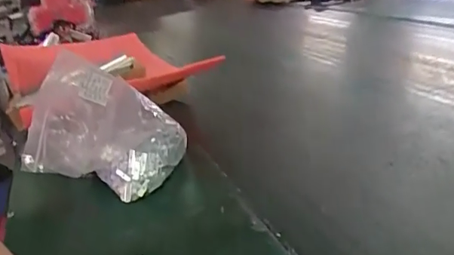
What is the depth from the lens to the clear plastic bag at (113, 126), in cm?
62.2
